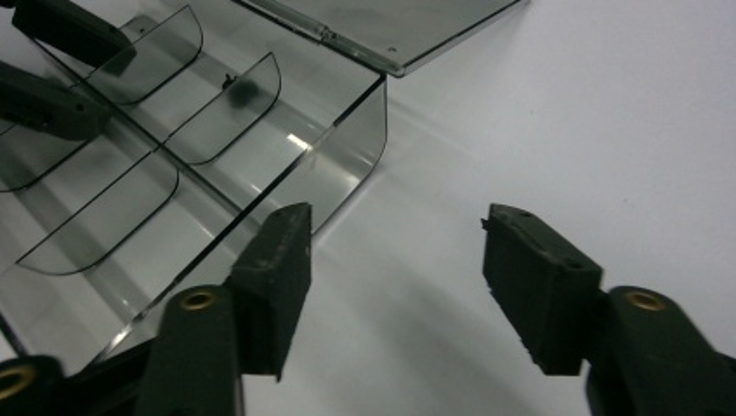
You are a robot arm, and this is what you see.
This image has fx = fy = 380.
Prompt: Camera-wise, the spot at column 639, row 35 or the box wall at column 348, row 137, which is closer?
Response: The box wall at column 348, row 137, I think.

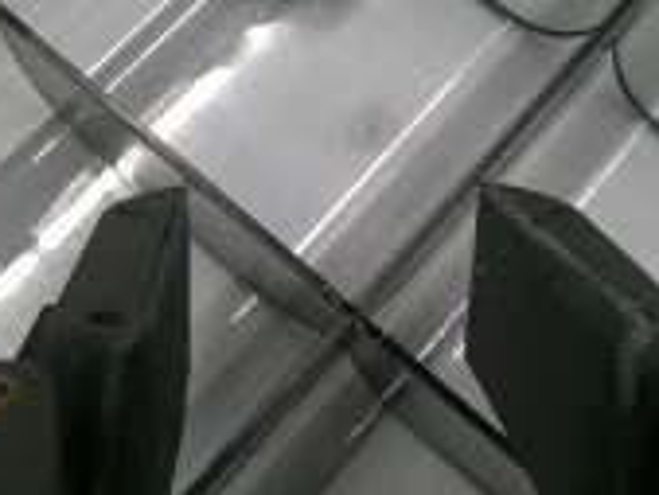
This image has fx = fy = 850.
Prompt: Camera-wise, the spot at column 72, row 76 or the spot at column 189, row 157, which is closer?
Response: The spot at column 72, row 76, I think.

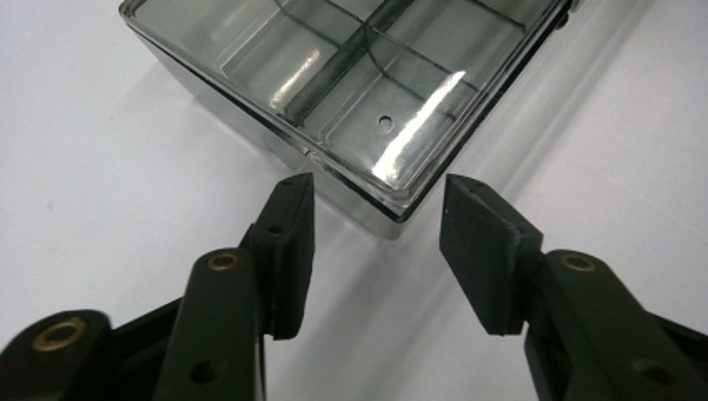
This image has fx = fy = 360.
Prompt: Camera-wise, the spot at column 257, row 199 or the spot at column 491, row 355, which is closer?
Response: The spot at column 491, row 355, I think.

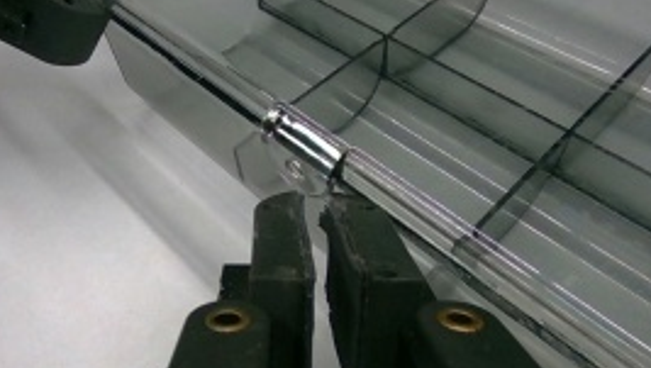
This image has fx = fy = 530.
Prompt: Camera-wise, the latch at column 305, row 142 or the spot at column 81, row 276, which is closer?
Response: The latch at column 305, row 142, I think.

